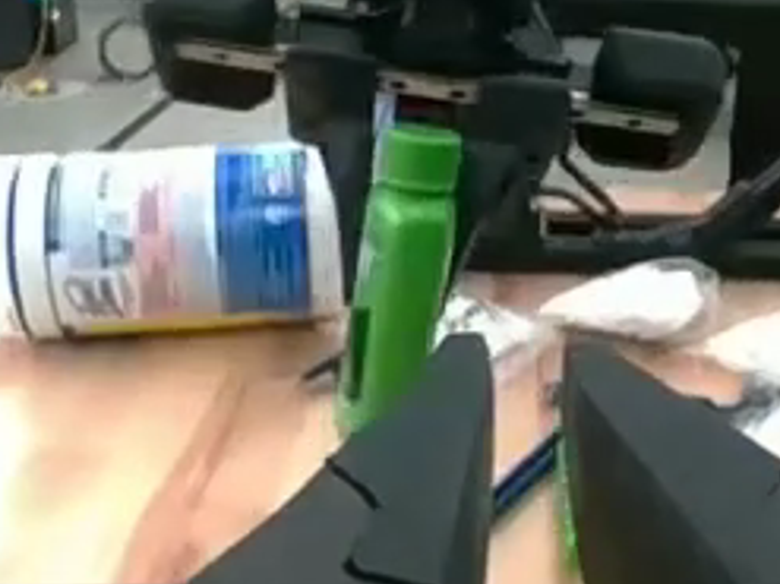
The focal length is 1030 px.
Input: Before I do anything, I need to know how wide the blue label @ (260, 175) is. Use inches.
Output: approx. 2.0 inches
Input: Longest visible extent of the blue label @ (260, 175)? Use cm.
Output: approx. 9.2 centimeters
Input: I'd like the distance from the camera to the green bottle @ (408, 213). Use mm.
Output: approx. 286 millimeters
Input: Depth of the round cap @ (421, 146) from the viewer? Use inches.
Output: approx. 11.3 inches
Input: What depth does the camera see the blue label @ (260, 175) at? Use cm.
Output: approx. 58.4 centimeters
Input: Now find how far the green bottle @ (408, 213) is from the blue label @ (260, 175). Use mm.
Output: approx. 313 millimeters
